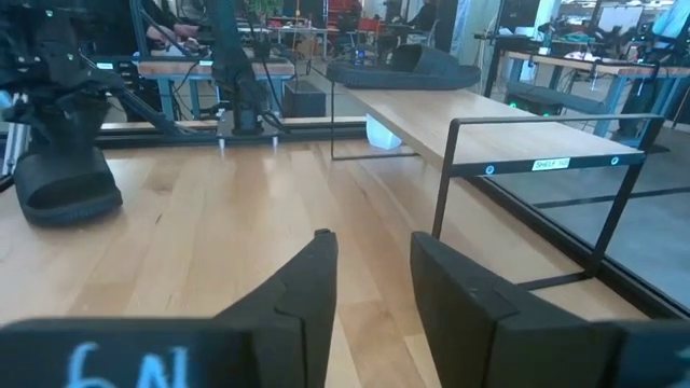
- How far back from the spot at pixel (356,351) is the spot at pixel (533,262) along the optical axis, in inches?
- It's 4.5 in deeper.
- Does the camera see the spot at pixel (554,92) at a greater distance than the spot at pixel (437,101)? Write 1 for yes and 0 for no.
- 1
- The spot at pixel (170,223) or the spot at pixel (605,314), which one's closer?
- It's the spot at pixel (605,314).
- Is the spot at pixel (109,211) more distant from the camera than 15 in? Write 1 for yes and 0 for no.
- 1
